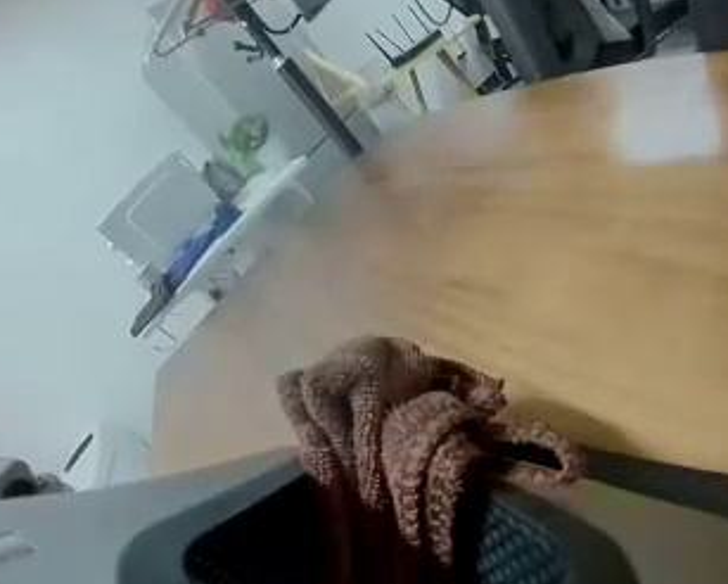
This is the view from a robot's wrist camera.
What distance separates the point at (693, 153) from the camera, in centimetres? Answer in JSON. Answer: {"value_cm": 15.0}
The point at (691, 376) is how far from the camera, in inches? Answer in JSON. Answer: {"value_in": 3.9}
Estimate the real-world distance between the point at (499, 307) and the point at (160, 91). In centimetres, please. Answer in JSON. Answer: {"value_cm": 192.8}
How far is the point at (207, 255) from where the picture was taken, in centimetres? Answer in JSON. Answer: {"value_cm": 83.3}
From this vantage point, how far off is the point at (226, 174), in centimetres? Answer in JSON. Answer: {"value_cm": 137.0}
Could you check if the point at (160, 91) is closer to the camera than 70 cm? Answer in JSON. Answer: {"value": false}
